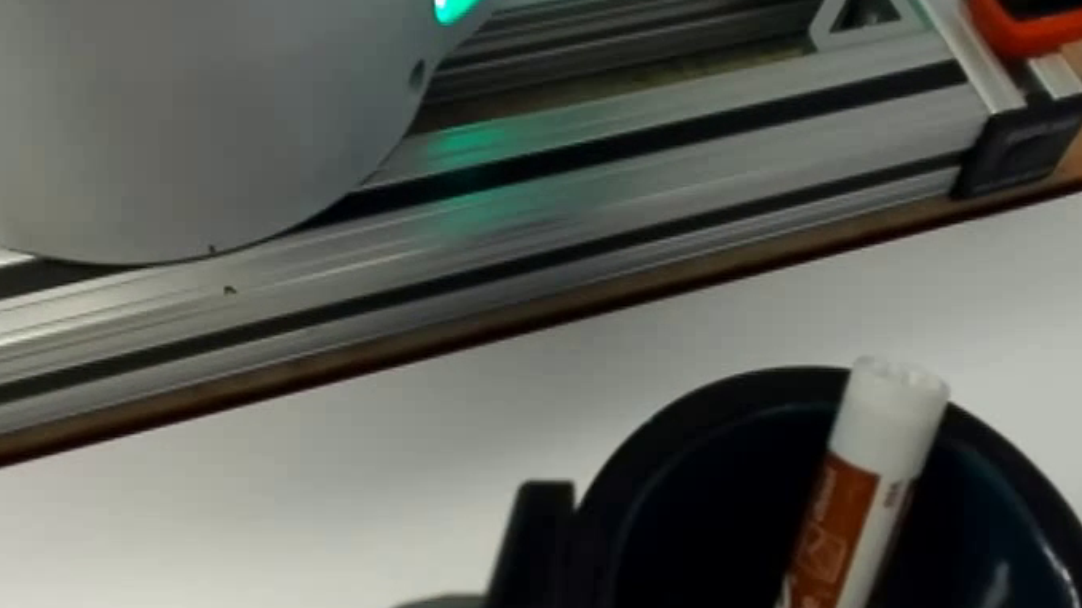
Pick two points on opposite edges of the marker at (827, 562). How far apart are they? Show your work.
Actual size ~ 1.7 cm
Endpoints: (793, 550), (877, 580)
Size in the image = sqrt((877 - 793)**2 + (580 - 550)**2) = 89 px
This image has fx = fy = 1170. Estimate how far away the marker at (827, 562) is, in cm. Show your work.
Distance from the camera = focal length * actual size / size in the image = 1170 * 1.7 / 89 = 22.3 cm
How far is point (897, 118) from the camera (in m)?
0.343
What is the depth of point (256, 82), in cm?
26.0
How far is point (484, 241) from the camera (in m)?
0.306
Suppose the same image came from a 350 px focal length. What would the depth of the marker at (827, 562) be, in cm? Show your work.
Distance from the camera = focal length * actual size / size in the image = 350 * 1.7 / 89 = 6.7 cm
